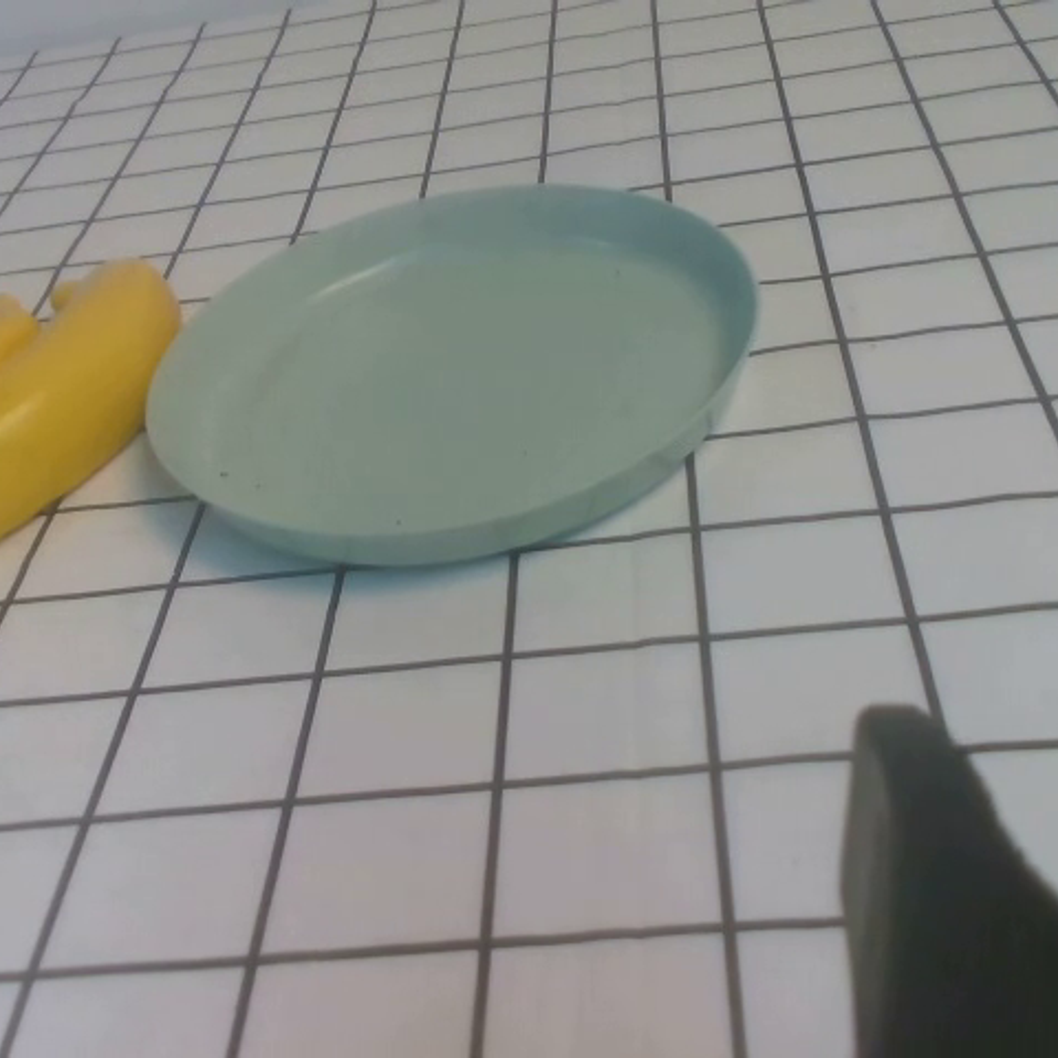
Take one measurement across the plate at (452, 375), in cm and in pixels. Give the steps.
Physical span ≈ 18.8 cm
Edge pixels: (153, 442), (754, 312)
Span in pixels = √((754 - 153)² + (442 - 312)²) = 615 px
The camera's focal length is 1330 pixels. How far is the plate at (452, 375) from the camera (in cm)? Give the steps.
Depth = focal length × physical span / span in pixels = 1330 × 18.8 / 615 = 40.7 cm
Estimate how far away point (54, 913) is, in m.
0.301
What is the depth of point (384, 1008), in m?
0.267
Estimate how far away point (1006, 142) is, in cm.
50.0
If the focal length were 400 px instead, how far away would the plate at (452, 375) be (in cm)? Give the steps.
Depth = focal length × physical span / span in pixels = 400 × 18.8 / 615 = 12.2 cm
